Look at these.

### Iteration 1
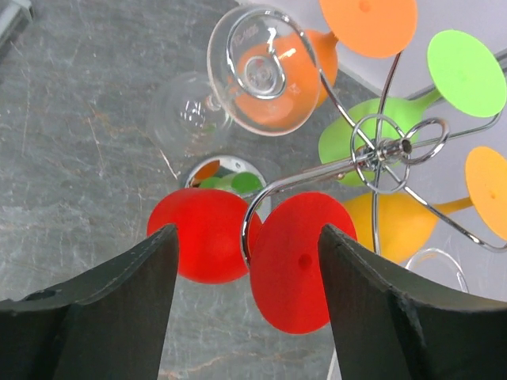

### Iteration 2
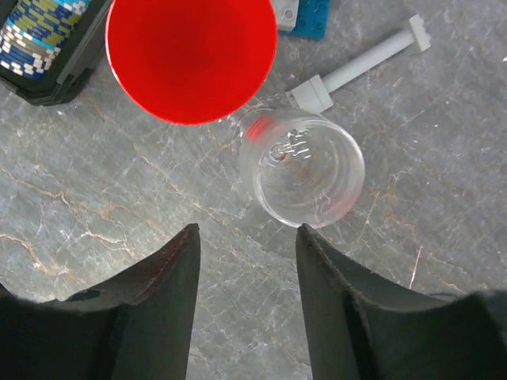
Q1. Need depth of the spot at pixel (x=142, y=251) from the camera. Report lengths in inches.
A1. 14.3 in

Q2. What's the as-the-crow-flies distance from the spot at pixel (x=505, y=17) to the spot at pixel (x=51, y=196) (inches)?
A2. 19.4 in

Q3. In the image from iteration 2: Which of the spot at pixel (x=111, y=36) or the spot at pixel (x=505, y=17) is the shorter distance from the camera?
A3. the spot at pixel (x=111, y=36)

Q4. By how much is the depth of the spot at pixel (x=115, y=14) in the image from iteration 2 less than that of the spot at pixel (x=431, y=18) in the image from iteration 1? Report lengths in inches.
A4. 14.7 in

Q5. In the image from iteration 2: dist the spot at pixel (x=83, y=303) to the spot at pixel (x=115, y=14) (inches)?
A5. 5.9 in

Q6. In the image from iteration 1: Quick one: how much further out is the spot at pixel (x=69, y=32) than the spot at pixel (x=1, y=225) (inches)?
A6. 2.5 in

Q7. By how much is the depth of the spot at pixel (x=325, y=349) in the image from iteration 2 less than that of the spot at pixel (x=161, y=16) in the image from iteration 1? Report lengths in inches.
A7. 17.1 in

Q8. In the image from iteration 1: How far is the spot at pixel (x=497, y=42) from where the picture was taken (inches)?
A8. 21.2 in

